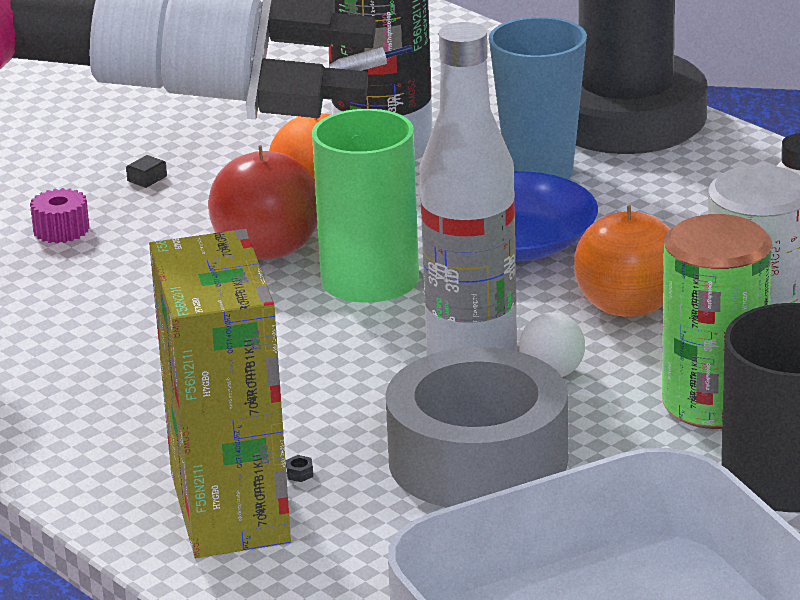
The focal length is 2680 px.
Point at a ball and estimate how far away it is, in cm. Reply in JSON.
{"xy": [554, 341], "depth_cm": 171.5}
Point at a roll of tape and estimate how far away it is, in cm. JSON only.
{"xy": [475, 400], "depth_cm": 168.5}
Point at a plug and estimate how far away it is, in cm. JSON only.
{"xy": [368, 59], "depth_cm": 163.3}
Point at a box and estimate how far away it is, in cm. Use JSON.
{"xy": [221, 392], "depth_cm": 152.9}
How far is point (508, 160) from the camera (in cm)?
169.6
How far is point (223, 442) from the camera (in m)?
1.546
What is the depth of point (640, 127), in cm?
200.3
